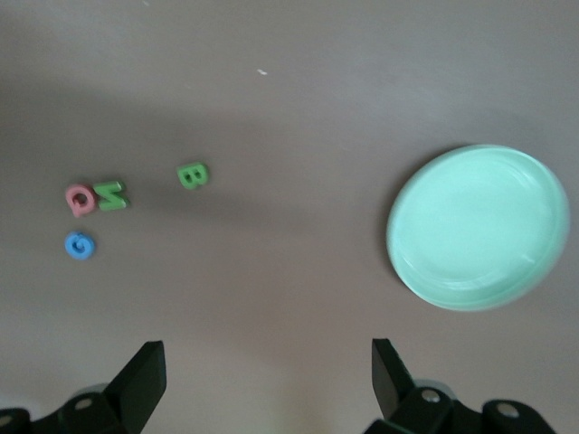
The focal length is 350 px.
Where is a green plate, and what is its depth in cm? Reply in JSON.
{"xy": [477, 231], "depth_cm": 41.6}
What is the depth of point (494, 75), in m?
0.367
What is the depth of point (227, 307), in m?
0.455
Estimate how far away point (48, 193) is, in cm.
41.1
